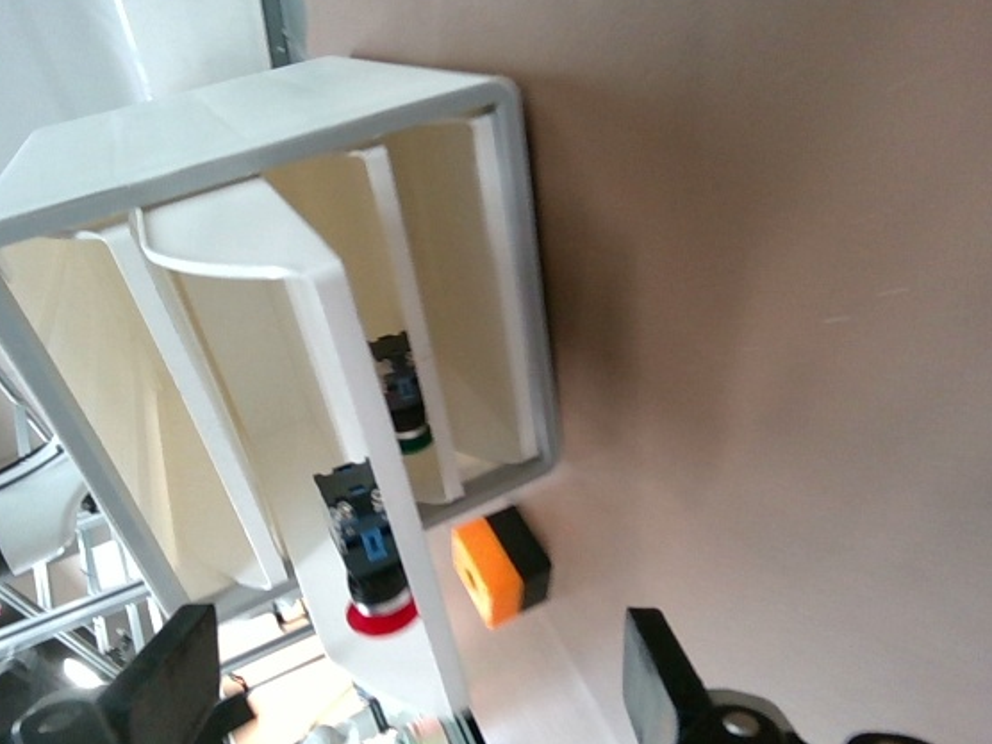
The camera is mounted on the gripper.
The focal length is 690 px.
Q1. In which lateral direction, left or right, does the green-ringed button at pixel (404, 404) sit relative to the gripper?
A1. Left

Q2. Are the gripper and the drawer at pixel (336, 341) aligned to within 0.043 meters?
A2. No

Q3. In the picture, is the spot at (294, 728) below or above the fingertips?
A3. Below

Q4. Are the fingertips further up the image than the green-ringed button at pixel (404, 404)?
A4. No

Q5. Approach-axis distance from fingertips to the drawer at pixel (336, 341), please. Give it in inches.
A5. 3 inches

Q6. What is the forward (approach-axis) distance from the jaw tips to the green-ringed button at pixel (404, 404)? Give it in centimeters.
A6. 29 centimeters

